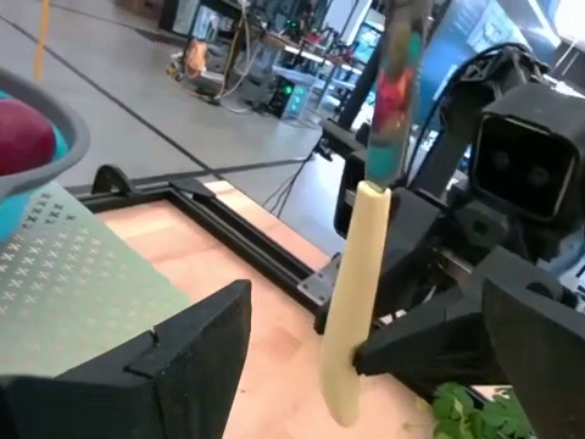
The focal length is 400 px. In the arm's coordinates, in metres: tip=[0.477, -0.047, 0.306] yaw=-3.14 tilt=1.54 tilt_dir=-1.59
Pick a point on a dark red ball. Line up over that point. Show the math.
Dark red ball: pixel (4, 131)
Going straight down, the gripper lands: below the image
Offset right in the image ~ -0.190 m
Offset up in the image ~ 0.141 m
Image right, in the arm's axes = (cos(yaw), sin(yaw)) = (cos(-3.14), sin(-3.14)) = (-1.000, -0.002)
Image up, in the arm's axes = (-sin(yaw), cos(yaw)) = (0.002, -1.000)
Move = offset right * image right + offset up * image up = -0.190 * (-1.000, -0.002) + 0.141 * (0.002, -1.000) = (0.190, -0.141) m
Target = tip + move = (0.477, -0.047) + (0.190, -0.141) = (0.667, -0.188) m
Length of the move = sqrt(0.190**2 + (-0.141)**2) = 0.237 m
Lined up to begin with (within 0.02 m)? 0.237 >= 0.02, so no
